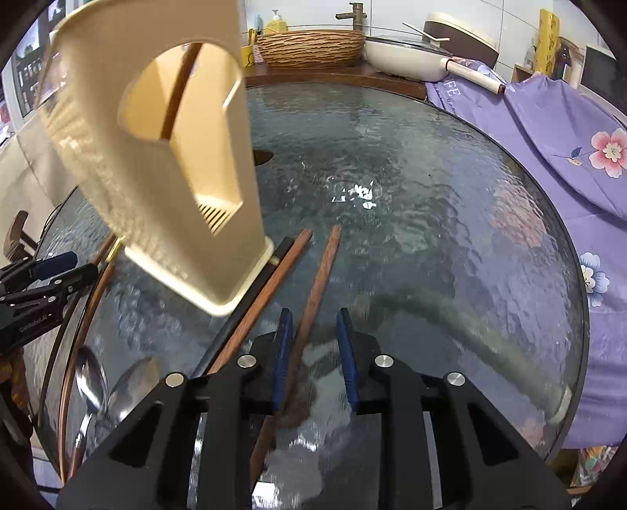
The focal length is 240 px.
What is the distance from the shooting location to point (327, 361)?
11.9 cm

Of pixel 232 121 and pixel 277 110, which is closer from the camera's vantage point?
pixel 232 121

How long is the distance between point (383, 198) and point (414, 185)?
42 mm

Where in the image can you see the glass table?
[451,188]

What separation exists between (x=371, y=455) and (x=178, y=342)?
126 mm

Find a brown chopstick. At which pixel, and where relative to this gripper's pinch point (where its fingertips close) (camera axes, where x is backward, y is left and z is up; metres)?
(314,290), offset (-0.016, 0.001, 0.014)

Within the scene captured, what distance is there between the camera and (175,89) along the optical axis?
0.225 feet

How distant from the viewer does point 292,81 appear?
59.8cm

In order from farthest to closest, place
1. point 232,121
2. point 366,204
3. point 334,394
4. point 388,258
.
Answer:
point 366,204 > point 388,258 > point 334,394 > point 232,121

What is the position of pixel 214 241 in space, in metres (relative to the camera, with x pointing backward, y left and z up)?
(-0.104, 0.045, 0.005)

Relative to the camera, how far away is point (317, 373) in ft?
0.378

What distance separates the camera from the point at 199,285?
117 millimetres

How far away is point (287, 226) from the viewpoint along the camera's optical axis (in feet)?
0.588

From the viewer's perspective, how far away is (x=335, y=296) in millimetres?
143

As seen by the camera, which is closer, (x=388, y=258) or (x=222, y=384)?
(x=222, y=384)

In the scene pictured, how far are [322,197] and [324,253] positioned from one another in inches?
2.33

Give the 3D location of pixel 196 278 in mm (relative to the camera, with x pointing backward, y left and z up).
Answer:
(-110, 58, -13)

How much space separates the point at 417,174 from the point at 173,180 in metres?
0.223

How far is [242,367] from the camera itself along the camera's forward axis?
73 mm
